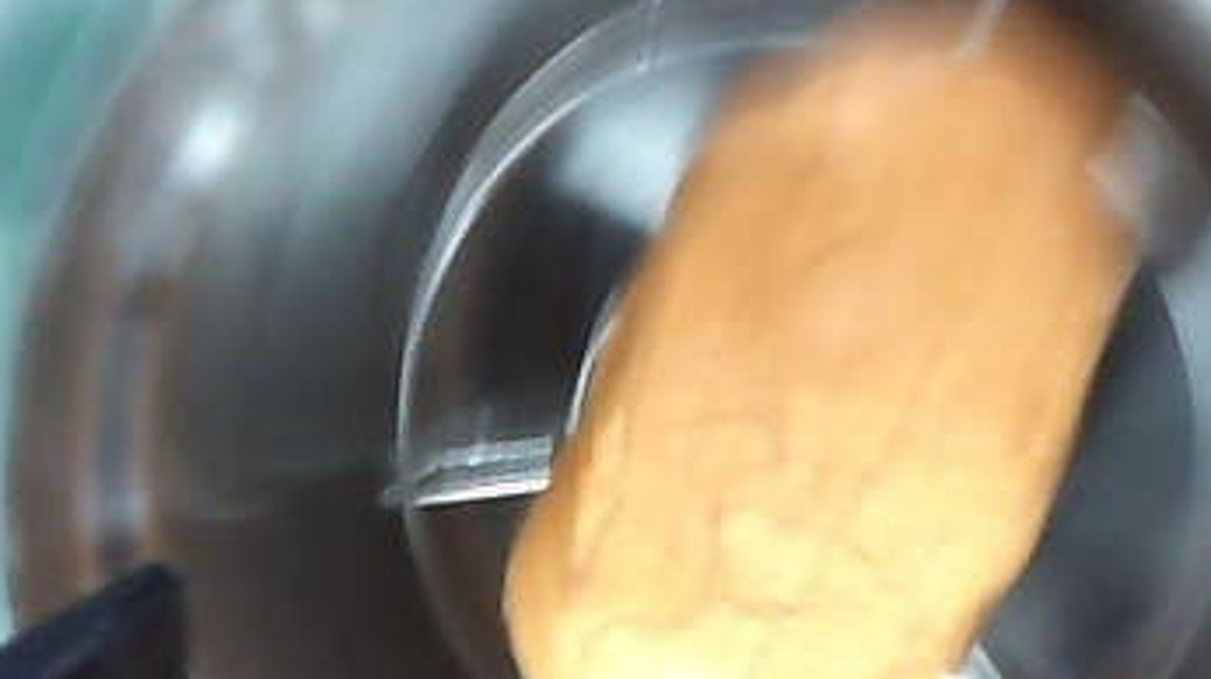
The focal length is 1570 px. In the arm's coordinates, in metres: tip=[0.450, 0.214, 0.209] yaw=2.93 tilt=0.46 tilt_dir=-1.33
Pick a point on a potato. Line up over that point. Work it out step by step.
Potato: at (803, 484)
Going straight down, the gripper lands at: (868, 503)
Gap right in the picture ≈ -0.007 m
Gap up in the picture ≈ 0.001 m
Picture right, in the arm's axes = (cos(yaw), sin(yaw)) = (cos(2.93), sin(2.93)) = (-0.978, 0.210)
Picture up, in the arm's axes = (-sin(yaw), cos(yaw)) = (-0.210, -0.978)
Move = gap right · picture right + gap up · picture up = -0.007 · (-0.978, 0.210) + 0.001 · (-0.210, -0.978) = (0.007, -0.002) m
Target = tip + move = (0.450, 0.214) + (0.007, -0.002) = (0.457, 0.212) m
Distance to move = √(0.007² + (-0.002)²) = 0.007 m
Lined up before the move (within 0.02 m)? 0.007 < 0.02, so yes
